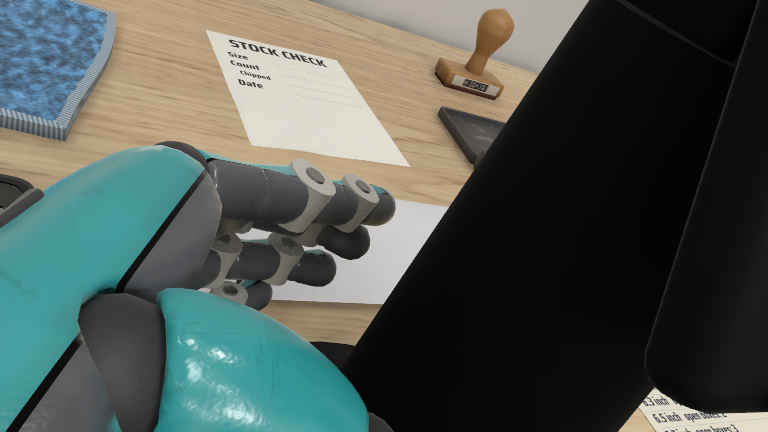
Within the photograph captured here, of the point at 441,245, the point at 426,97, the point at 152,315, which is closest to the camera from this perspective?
the point at 152,315

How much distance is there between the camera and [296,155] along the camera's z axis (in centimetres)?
33.1

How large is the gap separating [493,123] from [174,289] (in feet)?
1.47

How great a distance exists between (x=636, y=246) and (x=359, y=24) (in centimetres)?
53.8

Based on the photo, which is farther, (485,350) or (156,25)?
(156,25)

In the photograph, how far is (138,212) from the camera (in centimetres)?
6.8

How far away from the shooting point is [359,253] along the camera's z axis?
141mm

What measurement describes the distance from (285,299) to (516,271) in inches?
6.08

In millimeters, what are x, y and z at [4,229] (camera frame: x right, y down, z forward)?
(-39, 1, 60)

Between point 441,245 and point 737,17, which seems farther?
point 441,245

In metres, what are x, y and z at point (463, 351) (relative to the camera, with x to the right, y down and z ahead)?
(0.013, 0.023, 0.098)

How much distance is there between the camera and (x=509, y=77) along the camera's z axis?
645 millimetres

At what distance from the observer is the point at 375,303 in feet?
0.82

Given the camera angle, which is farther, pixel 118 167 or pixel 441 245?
pixel 441 245

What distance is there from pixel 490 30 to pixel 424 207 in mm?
244

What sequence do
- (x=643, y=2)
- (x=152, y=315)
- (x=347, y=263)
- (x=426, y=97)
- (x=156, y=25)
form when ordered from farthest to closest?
(x=426, y=97)
(x=156, y=25)
(x=347, y=263)
(x=643, y=2)
(x=152, y=315)

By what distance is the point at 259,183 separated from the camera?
9.8cm

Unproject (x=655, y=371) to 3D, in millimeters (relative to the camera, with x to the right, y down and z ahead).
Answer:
(23, 13, 50)

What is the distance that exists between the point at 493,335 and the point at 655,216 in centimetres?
3.1

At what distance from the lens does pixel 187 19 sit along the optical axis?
0.42 metres

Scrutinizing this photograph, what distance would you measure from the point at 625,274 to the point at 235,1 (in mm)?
477

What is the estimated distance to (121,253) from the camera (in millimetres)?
62

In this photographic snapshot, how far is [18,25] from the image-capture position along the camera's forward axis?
12.42 inches
